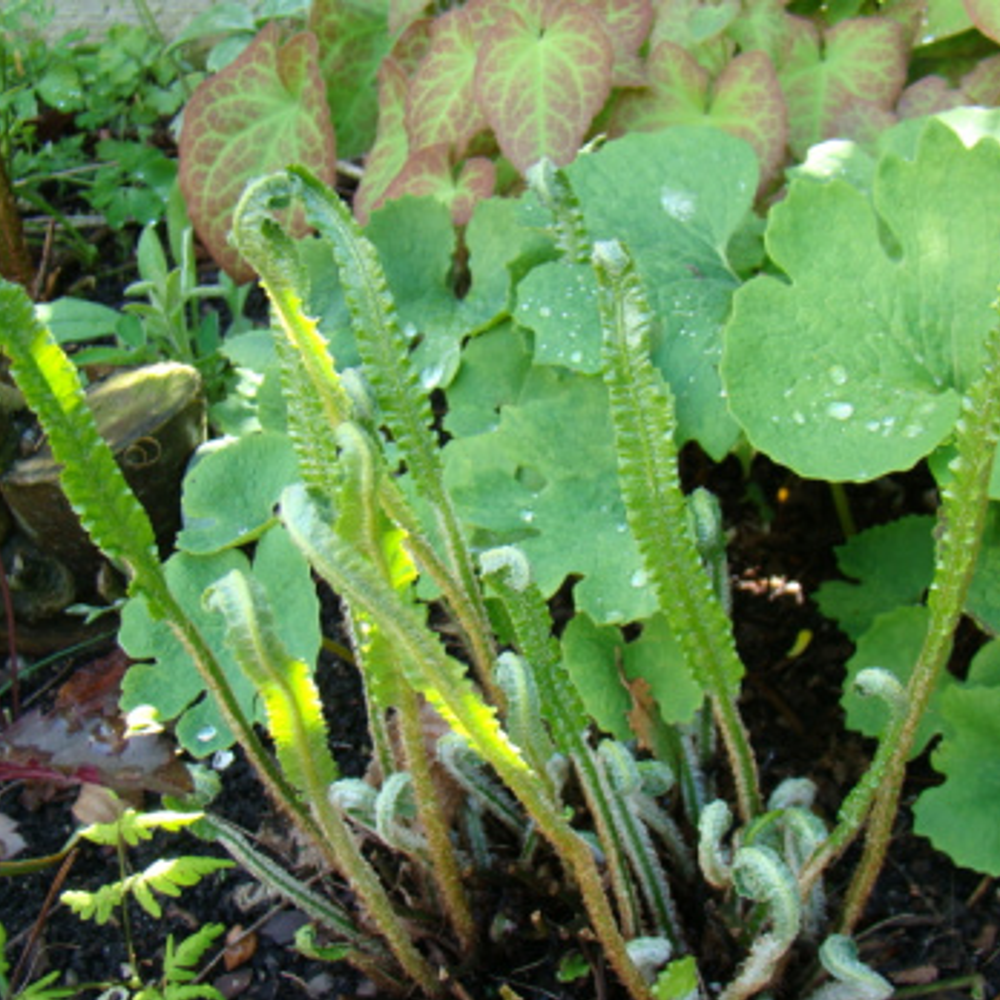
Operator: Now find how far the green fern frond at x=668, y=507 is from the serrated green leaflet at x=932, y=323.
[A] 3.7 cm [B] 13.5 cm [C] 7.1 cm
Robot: B
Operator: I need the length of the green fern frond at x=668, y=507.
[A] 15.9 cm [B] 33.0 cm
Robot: A
